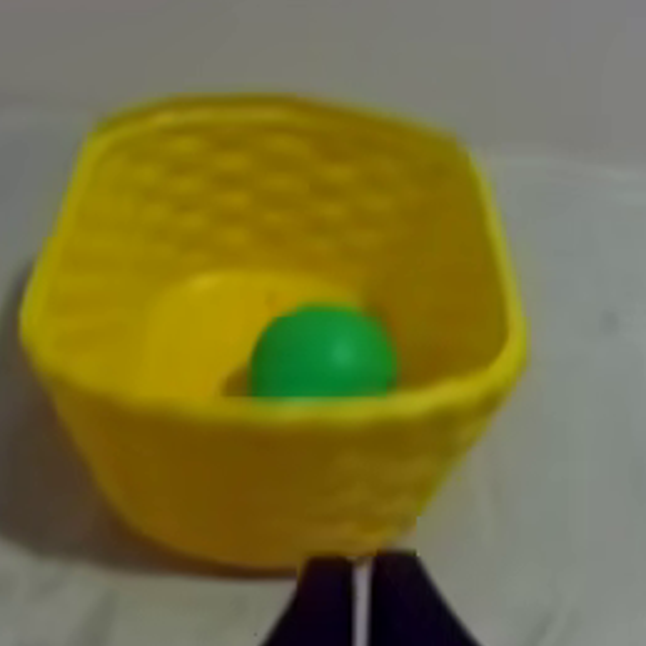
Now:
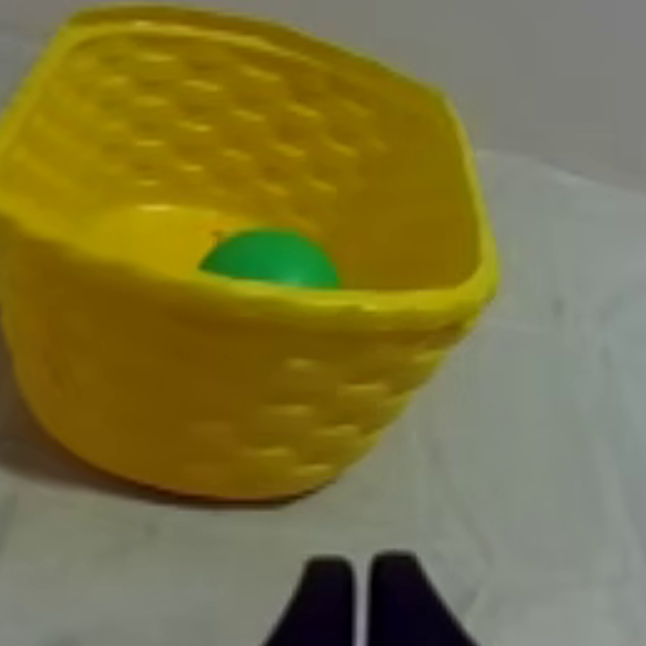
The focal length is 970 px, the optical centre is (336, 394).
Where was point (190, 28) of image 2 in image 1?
[212, 108]
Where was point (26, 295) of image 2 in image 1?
[90, 426]
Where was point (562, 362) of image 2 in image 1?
[616, 376]
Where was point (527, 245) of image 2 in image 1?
[574, 254]
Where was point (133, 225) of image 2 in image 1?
[190, 301]
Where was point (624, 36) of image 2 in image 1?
[645, 24]
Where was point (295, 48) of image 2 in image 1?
[316, 112]
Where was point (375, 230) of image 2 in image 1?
[418, 279]
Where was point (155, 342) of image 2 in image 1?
[213, 459]
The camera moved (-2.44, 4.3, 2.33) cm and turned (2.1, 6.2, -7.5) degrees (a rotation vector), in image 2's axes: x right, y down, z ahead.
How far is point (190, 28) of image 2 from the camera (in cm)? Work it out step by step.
Match in image 1: (212, 108)
Lens distortion: too large to triangulate
Depth: about 45.7 cm
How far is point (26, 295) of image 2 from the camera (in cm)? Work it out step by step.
Match in image 1: (90, 426)
Lens distortion: too large to triangulate
Depth: about 30.9 cm
